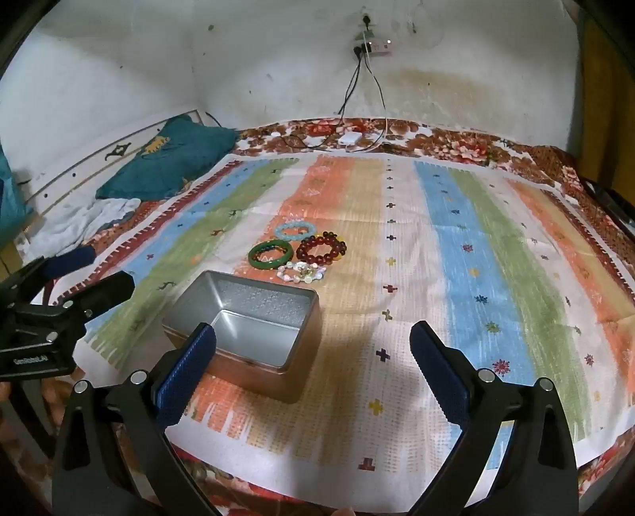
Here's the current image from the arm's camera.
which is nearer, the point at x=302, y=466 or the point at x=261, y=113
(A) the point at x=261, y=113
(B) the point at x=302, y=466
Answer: B
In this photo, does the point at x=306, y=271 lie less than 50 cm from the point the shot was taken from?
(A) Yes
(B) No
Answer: A
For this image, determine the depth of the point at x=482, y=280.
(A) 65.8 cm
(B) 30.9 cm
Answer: B
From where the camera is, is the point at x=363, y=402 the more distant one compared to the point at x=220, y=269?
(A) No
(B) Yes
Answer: A
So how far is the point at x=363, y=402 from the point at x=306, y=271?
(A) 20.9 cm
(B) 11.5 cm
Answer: A
